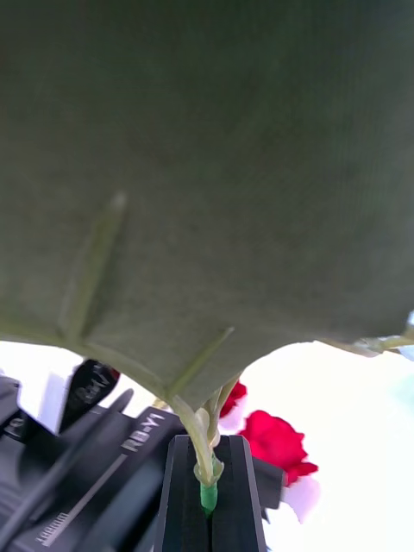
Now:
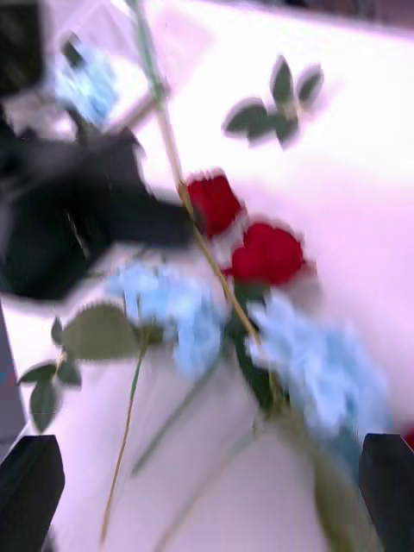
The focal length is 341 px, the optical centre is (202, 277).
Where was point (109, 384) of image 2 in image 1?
out of view
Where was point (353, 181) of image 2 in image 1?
[348, 375]
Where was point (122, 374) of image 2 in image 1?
out of view
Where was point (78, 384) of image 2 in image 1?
out of view
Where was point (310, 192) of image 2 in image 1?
[309, 381]
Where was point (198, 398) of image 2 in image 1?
out of view
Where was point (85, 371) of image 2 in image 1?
out of view
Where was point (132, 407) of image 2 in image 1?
out of view
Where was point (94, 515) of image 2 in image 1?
out of view
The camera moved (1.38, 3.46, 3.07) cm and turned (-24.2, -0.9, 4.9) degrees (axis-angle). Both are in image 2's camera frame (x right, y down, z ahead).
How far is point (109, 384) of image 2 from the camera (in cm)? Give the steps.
In image 1: out of view, so can't triangulate
Estimated depth ≈ 44.3 cm
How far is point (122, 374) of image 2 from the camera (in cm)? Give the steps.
In image 1: out of view, so can't triangulate
Estimated depth ≈ 43.8 cm
